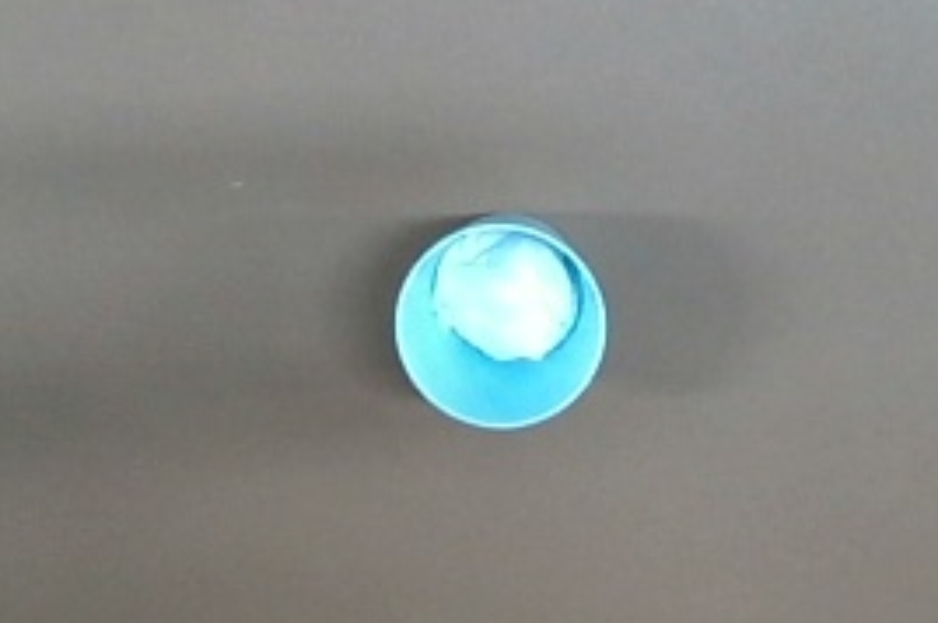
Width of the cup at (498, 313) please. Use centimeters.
About 8.3 centimeters.
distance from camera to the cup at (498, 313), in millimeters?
About 554 millimeters.
